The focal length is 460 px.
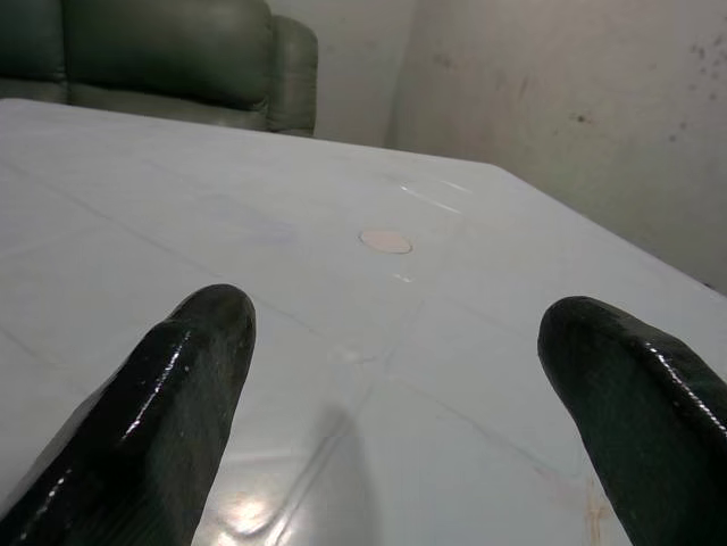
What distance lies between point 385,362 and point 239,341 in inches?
7.20

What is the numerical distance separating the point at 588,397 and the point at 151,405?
0.074 metres

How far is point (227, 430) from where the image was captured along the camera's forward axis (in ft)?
0.285

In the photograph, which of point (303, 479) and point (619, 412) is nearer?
point (619, 412)

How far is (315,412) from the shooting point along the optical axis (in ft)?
0.719

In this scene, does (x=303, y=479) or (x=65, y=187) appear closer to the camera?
(x=303, y=479)

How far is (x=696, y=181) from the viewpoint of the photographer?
0.798 metres

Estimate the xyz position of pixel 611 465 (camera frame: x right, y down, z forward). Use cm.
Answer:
(4.1, 3.3, 7.8)

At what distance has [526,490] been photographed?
0.203 metres

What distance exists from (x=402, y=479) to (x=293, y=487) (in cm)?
4.6

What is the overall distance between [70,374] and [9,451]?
0.140ft

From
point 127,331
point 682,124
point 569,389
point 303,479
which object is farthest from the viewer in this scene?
point 682,124

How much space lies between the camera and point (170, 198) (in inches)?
16.33

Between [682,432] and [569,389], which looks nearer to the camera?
[682,432]

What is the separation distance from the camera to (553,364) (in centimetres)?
9.8

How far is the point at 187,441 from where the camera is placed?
0.220ft

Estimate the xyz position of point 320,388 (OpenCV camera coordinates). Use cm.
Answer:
(-2.6, 6.0, 23.4)

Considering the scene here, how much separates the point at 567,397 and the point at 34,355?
0.231m

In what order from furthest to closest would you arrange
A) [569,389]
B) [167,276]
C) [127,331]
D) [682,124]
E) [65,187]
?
1. [682,124]
2. [65,187]
3. [167,276]
4. [127,331]
5. [569,389]

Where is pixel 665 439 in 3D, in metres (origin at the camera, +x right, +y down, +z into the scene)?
(0.042, 0.024, 0.065)

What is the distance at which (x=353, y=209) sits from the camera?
1.606ft

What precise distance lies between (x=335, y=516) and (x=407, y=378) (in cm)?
9.6

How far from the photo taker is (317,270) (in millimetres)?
349
